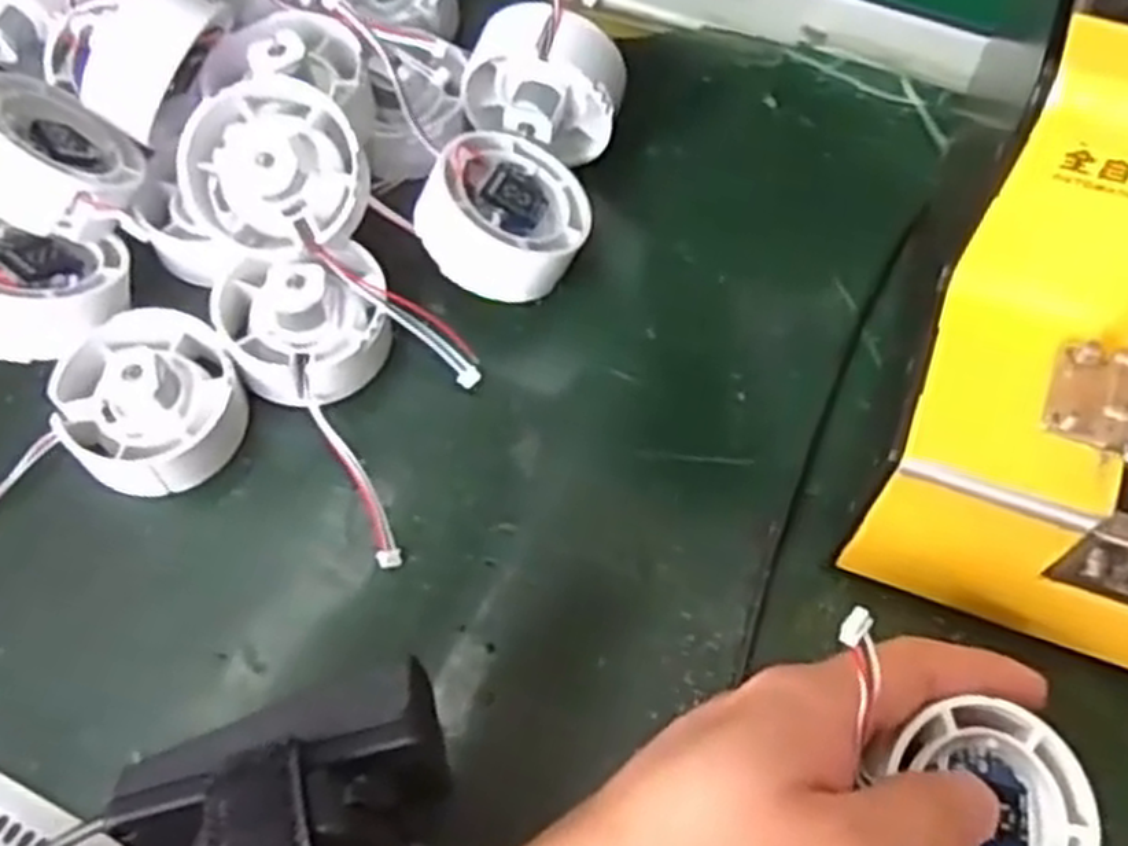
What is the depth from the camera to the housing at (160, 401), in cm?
32.9
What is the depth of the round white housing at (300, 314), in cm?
34.0
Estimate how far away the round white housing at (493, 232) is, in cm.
35.1
